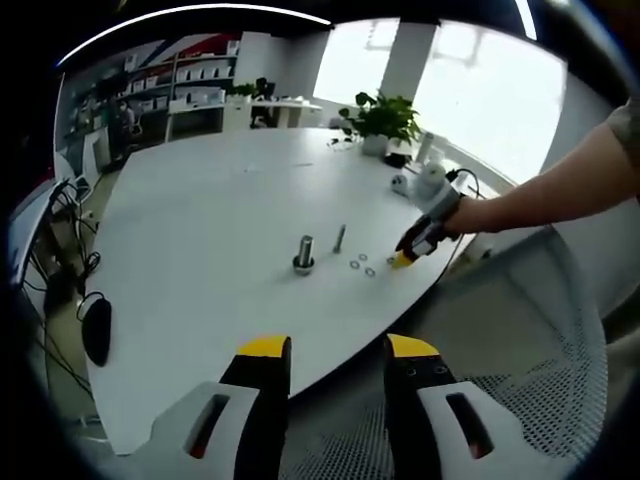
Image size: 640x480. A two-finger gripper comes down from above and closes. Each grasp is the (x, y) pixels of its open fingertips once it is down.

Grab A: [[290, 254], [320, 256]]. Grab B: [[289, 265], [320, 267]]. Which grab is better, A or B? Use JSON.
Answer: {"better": "A", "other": "misses"}

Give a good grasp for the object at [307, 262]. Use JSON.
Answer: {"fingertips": [[289, 251], [321, 255]]}

